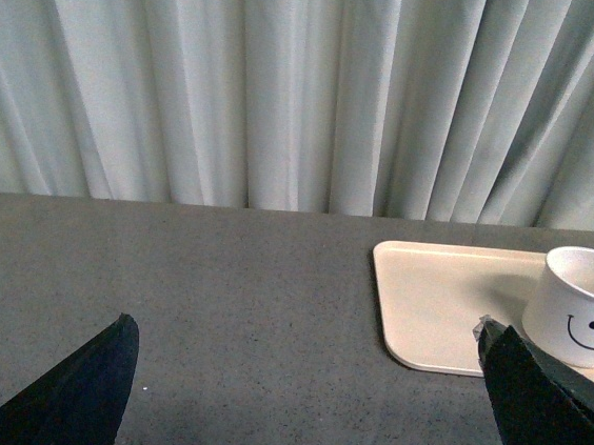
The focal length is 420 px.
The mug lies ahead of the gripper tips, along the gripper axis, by 210mm.
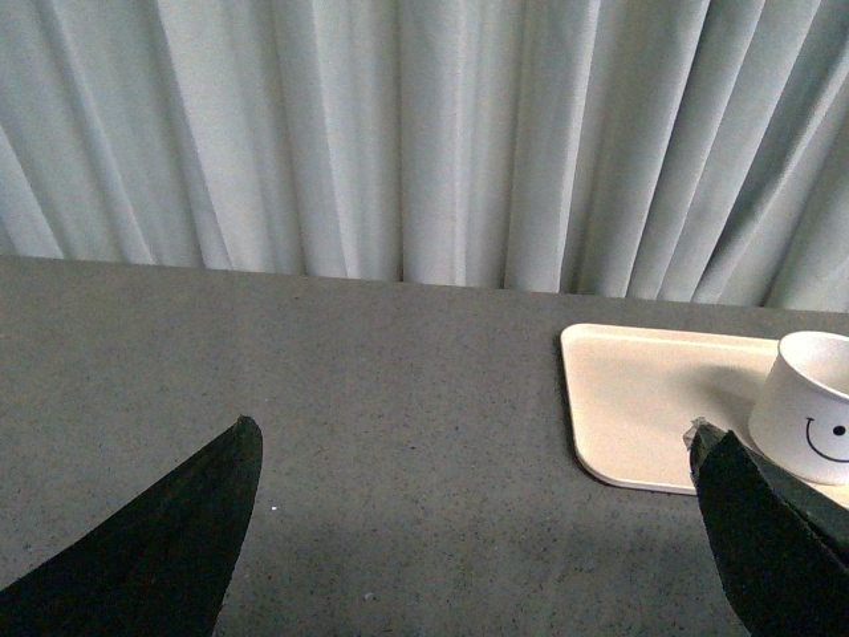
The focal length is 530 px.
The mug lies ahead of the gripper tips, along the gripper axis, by 211mm.
